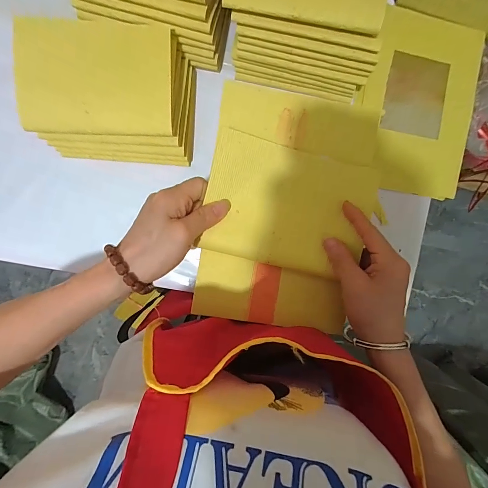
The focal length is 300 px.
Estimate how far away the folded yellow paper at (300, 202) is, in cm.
28.7
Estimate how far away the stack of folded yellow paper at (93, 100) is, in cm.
34.9
